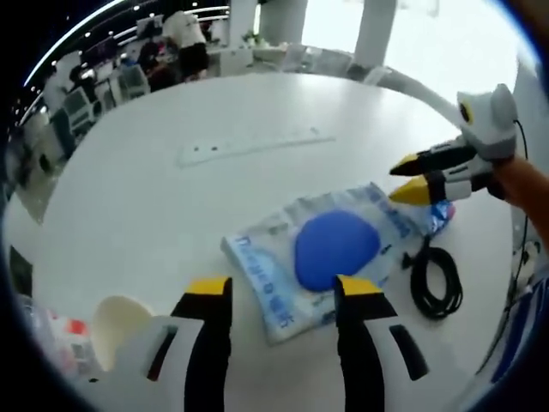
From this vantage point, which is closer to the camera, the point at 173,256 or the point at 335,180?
the point at 173,256

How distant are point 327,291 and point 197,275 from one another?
0.412ft

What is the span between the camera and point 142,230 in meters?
0.174

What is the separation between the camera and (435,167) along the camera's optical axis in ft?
0.546

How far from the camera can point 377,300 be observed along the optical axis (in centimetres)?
7.6

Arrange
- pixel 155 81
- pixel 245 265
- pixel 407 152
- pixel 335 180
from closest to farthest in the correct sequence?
1. pixel 245 265
2. pixel 335 180
3. pixel 407 152
4. pixel 155 81

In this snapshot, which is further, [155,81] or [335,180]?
[155,81]

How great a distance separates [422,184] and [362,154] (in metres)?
0.175

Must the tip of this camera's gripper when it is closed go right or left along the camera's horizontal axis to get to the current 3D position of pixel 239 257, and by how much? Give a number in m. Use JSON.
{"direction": "left", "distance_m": 0.033}

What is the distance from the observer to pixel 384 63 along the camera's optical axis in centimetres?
169.4

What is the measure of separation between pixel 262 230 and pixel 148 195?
0.176m

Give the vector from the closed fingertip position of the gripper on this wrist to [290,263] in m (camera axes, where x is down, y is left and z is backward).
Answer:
(0.007, -0.010, -0.038)

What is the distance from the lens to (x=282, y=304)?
134mm

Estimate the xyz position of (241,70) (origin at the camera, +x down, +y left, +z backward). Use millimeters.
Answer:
(-1986, 616, -2218)

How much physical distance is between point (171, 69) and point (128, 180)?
2.214m

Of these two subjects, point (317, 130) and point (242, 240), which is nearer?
point (242, 240)

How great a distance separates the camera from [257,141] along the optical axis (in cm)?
30.3

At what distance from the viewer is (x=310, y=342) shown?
0.125 m

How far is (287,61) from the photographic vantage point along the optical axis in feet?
6.093

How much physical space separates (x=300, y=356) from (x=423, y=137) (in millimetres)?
687

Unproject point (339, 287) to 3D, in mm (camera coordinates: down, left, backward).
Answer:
(52, -34, -96)

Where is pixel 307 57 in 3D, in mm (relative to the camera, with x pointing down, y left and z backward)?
(-1971, -354, -1926)

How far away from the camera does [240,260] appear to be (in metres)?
0.143

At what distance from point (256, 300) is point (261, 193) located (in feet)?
0.424

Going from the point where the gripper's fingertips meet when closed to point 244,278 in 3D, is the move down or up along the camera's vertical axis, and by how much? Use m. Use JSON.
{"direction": "down", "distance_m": 0.023}

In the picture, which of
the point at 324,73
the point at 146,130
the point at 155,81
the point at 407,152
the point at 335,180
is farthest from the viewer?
the point at 324,73

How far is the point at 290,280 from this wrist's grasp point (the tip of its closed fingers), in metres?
0.036
